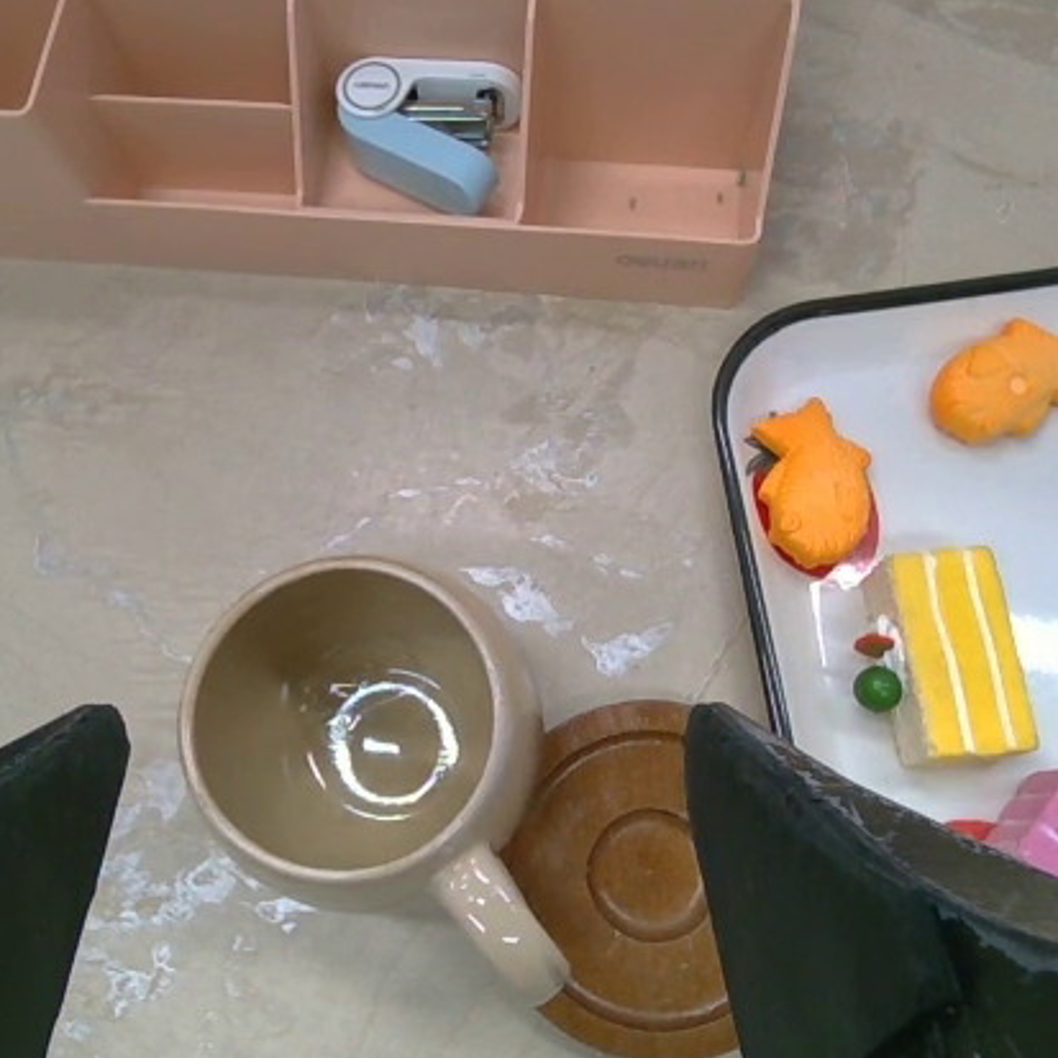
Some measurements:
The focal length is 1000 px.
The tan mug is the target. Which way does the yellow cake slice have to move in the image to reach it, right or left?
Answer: Left.
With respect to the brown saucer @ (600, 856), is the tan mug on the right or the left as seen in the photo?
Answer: Left.
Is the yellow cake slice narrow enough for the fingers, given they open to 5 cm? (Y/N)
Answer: Y.
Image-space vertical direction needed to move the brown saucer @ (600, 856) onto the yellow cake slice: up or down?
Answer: Up.
